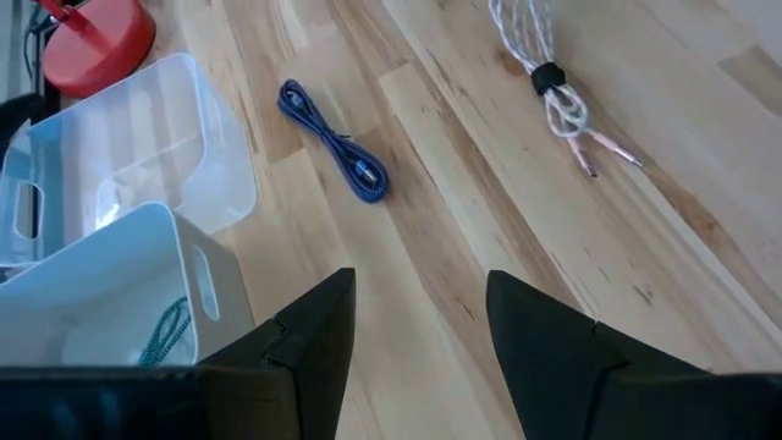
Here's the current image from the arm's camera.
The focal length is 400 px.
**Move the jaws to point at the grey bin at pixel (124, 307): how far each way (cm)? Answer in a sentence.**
Getting the TCP in line with the grey bin at pixel (124, 307) takes 25.3 cm to the left and 13.5 cm down.

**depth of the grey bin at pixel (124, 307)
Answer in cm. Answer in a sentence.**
Along the camera's viewing axis, the grey bin at pixel (124, 307) is 35.1 cm out.

